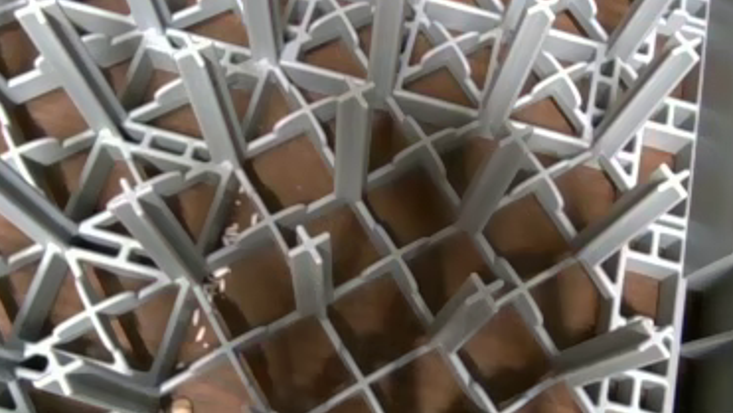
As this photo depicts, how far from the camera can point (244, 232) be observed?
281 millimetres

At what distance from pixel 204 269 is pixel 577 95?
0.614 ft

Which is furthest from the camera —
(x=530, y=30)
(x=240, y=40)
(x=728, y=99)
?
(x=240, y=40)

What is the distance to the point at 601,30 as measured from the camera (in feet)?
1.039

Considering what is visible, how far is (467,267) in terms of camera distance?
0.905ft

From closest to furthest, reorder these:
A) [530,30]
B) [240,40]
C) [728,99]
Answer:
[530,30]
[728,99]
[240,40]

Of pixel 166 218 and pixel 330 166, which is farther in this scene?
pixel 330 166

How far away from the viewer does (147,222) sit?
200mm

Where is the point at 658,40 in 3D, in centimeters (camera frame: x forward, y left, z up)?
(31.5, -14.5, 8.2)

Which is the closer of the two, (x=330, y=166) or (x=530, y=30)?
(x=530, y=30)

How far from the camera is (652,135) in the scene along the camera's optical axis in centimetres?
30.0

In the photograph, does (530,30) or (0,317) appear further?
(0,317)

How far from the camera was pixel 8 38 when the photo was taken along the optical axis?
0.315m

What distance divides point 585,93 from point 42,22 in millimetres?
228

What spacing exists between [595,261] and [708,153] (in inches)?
3.02

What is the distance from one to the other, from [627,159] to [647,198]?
0.086 meters

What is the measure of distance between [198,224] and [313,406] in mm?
92

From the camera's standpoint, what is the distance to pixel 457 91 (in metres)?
0.307

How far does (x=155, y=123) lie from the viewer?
0.974 feet

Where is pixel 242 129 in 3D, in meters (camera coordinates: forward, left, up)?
(0.289, 0.054, 0.033)

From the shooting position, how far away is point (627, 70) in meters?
0.305

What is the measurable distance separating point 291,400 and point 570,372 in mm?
111

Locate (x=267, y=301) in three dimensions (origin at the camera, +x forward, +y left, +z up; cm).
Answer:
(27.1, 4.1, -4.0)
